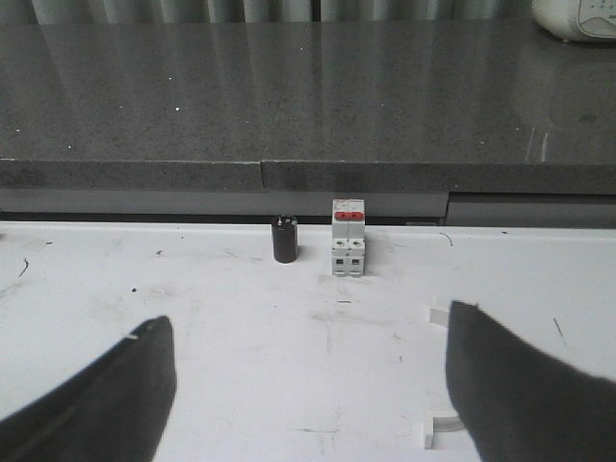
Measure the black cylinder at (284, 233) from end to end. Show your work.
Real size ≈ 5.6 cm
Opposite edges: (284, 216), (284, 263)
Size in the image = 263 − 216 = 47 px
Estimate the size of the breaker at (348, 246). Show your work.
Real size ≈ 8.3 cm
Opposite edges: (348, 199), (348, 274)
Size in the image = 274 − 199 = 75 px
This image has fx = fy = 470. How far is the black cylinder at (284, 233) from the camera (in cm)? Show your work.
Distance = focal length × real size / size in the image = 470 × 5.6 / 47 = 56.0 cm
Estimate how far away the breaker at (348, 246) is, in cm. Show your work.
Distance = focal length × real size / size in the image = 470 × 8.3 / 75 = 52.0 cm
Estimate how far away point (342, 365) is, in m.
0.437
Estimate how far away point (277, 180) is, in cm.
56.9
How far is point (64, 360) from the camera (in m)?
0.452
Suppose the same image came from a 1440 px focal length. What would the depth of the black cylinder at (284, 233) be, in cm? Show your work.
Distance = focal length × real size / size in the image = 1440 × 5.6 / 47 = 171.6 cm
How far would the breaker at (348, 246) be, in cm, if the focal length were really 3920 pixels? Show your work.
Distance = focal length × real size / size in the image = 3920 × 8.3 / 75 = 433.8 cm
